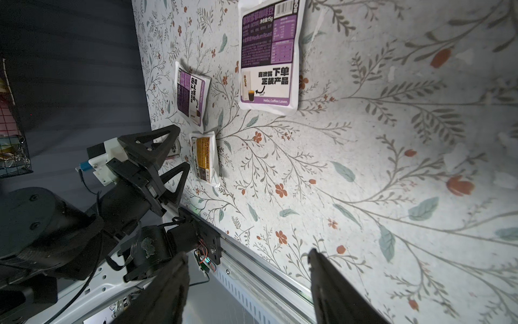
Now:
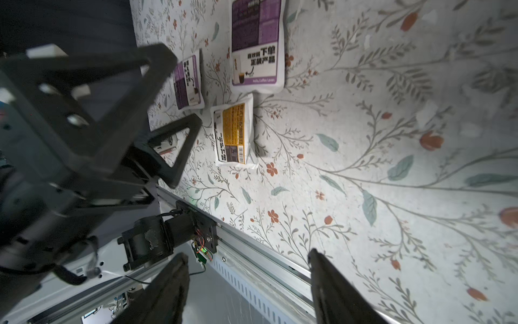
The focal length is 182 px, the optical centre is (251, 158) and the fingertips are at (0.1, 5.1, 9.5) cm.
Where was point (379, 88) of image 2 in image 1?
[403, 124]
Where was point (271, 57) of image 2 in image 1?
[284, 78]
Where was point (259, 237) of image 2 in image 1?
[266, 256]
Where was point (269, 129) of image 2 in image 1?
[279, 149]
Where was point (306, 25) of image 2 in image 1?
[323, 48]
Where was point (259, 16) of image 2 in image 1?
[272, 34]
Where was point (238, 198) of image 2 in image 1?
[244, 214]
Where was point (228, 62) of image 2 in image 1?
[237, 77]
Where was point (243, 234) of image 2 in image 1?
[249, 250]
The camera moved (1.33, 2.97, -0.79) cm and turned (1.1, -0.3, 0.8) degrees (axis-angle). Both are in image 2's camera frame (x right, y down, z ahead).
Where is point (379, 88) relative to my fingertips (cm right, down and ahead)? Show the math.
Same point in image 1: (403, 124)
Lens distortion: small
Without the rotation = (403, 124) rotated by (-1.1, 0.3, -0.8) degrees = (404, 125)
Parallax in y = 125 - 88 = 37 px
Pixels from centre = 125 - 158 = -33 px
Depth = (focal length * move down - pixels from centre * move ahead) / parallax = (182 * 2.97 - (-33) * (-0.79)) / 37 = (540.54 - 26.07) / 37 = 514.47 / 37 = 13.9 cm
Right of the camera ≈ 9.9 cm
Down from the camera ≈ -5.0 cm
From the fingertips = (right, down, depth) - fingertips = (9.9, -5.0, 13.9) - (0.1, 5.1, 9.5) = (9.8, -10.1, 4.4) cm
Would closing now pinch that exact spot? no
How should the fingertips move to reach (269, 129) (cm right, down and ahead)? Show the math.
Same point in image 1: (279, 149)
Lens distortion: small
Without the rotation = (279, 149) rotated by (-1.1, 0.3, -0.8) degrees = (280, 152)
Parallax in y = 152 - 129 = 23 px
Pixels from centre = 152 - 158 = -6 px
Depth = (focal length * move down - pixels from centre * move ahead) / parallax = (182 * 2.97 - (-6) * (-0.79)) / 23 = (540.54 - 4.74) / 23 = 535.8 / 23 = 23.3 cm
Right of the camera = (x - centre x) * depth / focal length = (269 - 251) * 23.3 / 182 = 2.3 cm
Down from the camera = (y - centre y) * depth / focal length = (129 - 158) * 23.3 / 182 = -3.7 cm
From the fingertips = (right, down, depth) - fingertips = (2.3, -3.7, 23.3) - (0.1, 5.1, 9.5) = (2.2, -8.8, 13.8) cm
Would closing now pinch that exact spot? no
